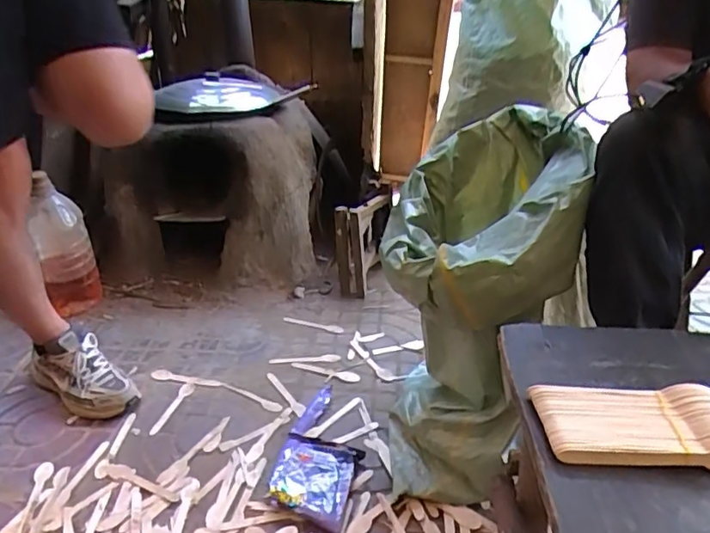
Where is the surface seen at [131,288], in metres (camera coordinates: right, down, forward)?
(-0.642, 0.063, 1.647)

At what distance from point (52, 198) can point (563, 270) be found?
138.8cm

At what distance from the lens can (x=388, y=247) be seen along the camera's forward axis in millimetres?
898

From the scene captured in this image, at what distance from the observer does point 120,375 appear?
1.209 m

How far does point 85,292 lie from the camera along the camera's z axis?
1596mm

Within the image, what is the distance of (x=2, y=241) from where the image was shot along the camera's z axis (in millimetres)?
1084

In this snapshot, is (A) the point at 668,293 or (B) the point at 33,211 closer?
(A) the point at 668,293

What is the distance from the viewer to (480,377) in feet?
2.946

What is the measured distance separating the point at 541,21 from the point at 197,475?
1.248 metres

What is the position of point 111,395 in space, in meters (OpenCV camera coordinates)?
(-0.494, 0.260, 1.163)

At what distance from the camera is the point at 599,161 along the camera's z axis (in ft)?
2.571

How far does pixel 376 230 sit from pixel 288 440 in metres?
0.616

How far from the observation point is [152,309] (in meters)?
1.537

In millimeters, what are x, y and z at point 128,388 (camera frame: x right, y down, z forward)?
(-464, 249, 1176)

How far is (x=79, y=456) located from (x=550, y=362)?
916 millimetres

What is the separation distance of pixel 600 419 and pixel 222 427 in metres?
0.792

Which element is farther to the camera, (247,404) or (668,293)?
(247,404)

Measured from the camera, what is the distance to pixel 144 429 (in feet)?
3.672

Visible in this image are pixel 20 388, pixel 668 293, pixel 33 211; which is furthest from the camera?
pixel 33 211

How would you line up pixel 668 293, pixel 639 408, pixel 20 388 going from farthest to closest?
pixel 20 388
pixel 668 293
pixel 639 408

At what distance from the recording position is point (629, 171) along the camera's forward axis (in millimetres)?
750

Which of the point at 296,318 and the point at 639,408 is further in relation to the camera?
the point at 296,318

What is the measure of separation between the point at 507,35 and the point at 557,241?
802 millimetres
